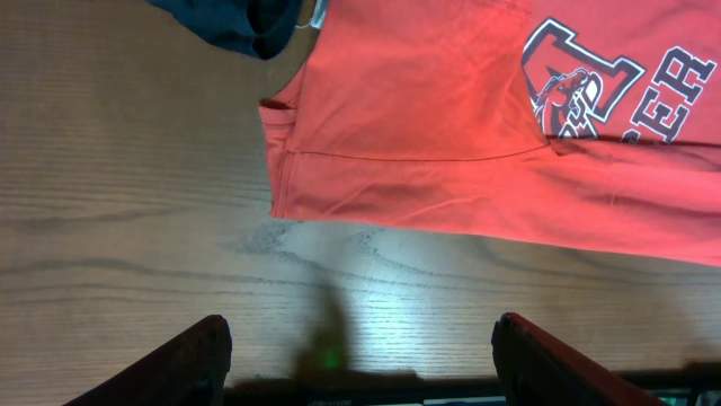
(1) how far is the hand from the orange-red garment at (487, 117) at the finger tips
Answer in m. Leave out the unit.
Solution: 0.27
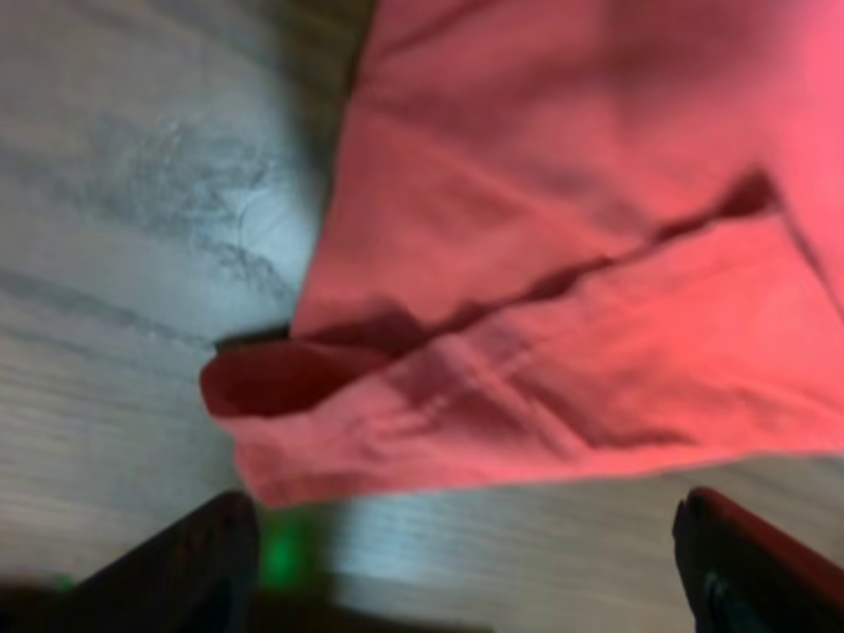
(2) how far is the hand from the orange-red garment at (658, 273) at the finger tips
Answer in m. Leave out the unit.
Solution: 0.10
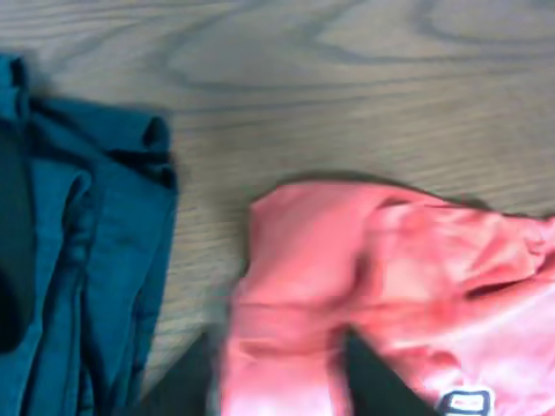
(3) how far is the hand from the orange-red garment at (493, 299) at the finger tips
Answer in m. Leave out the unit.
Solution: 0.22
